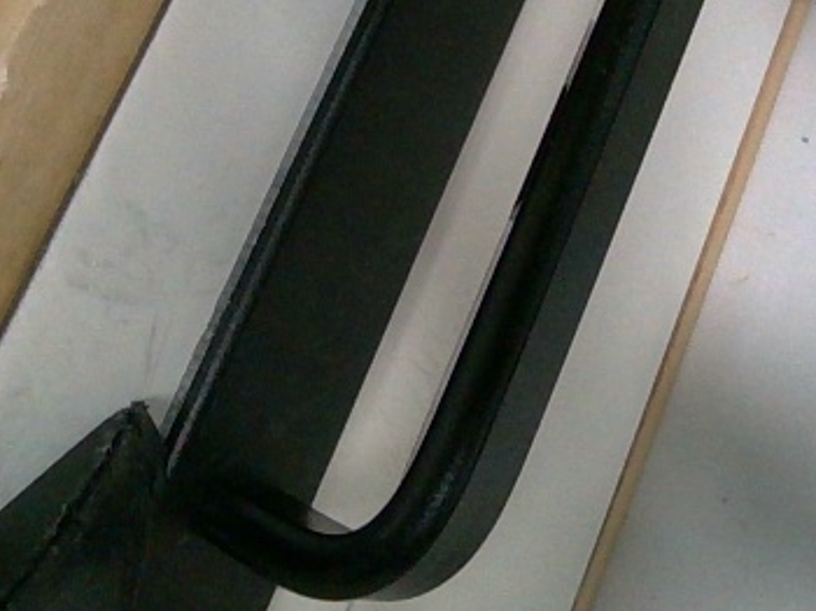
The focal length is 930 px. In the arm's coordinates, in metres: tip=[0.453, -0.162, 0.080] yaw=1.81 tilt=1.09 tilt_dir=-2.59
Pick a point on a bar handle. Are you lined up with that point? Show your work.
Bar handle: pixel (376, 549)
Where the gripper would land if it went straight down: (500, 396)
Error right in the image ≈ -0.011 m
Error up in the image ≈ -0.016 m
Image right, in the arm's axes = (cos(yaw), sin(yaw)) = (cos(1.81), sin(1.81)) = (-0.237, 0.972)
Image up, in the arm's axes = (-sin(yaw), cos(yaw)) = (-0.972, -0.237)
Move = error right × image right + error up × image up = -0.011 × (-0.237, 0.972) + (-0.016) × (-0.972, -0.237) = (0.018, -0.007) m
Target = tip + move = (0.453, -0.162) + (0.018, -0.007) = (0.471, -0.169) m
Distance to move = √(0.018² + (-0.007)²) = 0.019 m
Lined up (within 0.02 m)? 0.019 < 0.02, so yes
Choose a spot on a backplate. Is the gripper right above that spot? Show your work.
Backplate: pixel (353, 329)
Where the gripper would land if it went straight down: (500, 396)
Error right in the image ≈ -0.021 m
Error up in the image ≈ 0.011 m
Image right, in the arm's axes = (cos(yaw), sin(yaw)) = (cos(1.81), sin(1.81)) = (-0.237, 0.972)
Image up, in the arm's axes = (-sin(yaw), cos(yaw)) = (-0.972, -0.237)
Move = error right × image right + error up × image up = -0.021 × (-0.237, 0.972) + 0.011 × (-0.972, -0.237) = (-0.006, -0.023) m
Target = tip + move = (0.453, -0.162) + (-0.006, -0.023) = (0.447, -0.185) m
Distance to move = √((-0.006)² + (-0.023)²) = 0.024 m
Lined up (within 0.02 m)? 0.024 ≥ 0.02, so no
